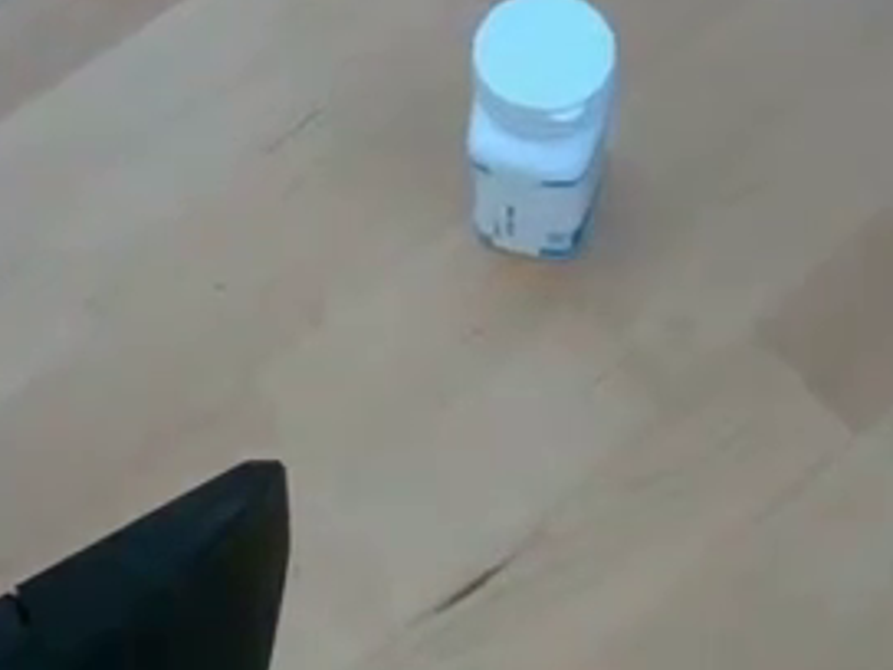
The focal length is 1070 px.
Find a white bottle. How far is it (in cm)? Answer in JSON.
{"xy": [543, 41], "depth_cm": 29.5}
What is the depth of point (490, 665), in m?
0.313
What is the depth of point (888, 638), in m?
0.313
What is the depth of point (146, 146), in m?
0.381
